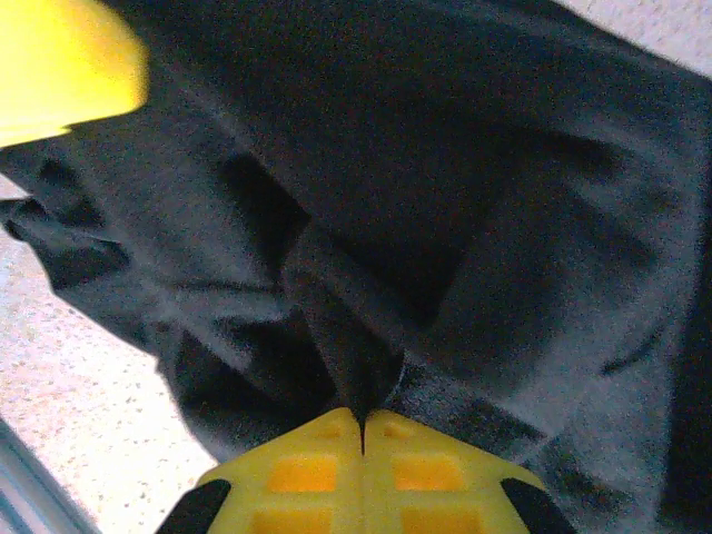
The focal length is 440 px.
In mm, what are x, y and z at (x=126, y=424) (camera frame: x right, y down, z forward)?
(-145, 96, 271)

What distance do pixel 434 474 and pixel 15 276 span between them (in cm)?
38.7

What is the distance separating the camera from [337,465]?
0.069 metres

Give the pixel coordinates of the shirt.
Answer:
[445, 201]

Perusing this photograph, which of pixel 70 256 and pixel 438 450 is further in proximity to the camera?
pixel 70 256

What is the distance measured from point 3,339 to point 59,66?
345 mm

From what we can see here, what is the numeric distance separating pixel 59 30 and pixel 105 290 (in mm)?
256

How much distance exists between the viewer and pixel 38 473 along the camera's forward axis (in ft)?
0.925

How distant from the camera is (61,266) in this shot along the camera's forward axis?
1.000 ft

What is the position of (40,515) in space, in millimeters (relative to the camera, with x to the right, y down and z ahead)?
(-201, 155, 274)

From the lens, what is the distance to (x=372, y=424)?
0.082m

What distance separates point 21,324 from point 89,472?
0.427 ft

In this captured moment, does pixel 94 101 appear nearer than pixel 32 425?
Yes

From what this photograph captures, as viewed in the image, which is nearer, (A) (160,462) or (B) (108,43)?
(B) (108,43)

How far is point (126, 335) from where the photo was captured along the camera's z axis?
0.282 m

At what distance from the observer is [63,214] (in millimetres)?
279

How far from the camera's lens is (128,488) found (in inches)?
10.16

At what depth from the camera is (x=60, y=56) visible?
0.068m
